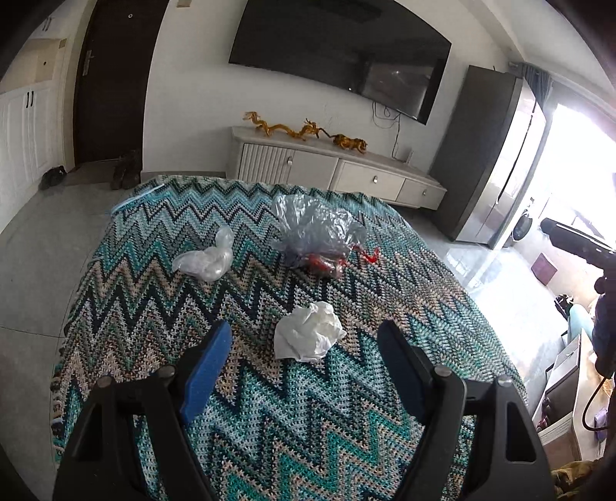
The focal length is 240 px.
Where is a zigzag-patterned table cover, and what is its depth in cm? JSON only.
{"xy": [270, 424], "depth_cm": 15.3}
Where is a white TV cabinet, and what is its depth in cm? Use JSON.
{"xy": [335, 170], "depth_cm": 139.7}
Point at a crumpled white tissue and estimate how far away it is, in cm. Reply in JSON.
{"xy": [308, 336], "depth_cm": 20.1}
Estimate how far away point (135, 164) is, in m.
1.25
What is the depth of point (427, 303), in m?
0.32
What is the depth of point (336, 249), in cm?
27.9
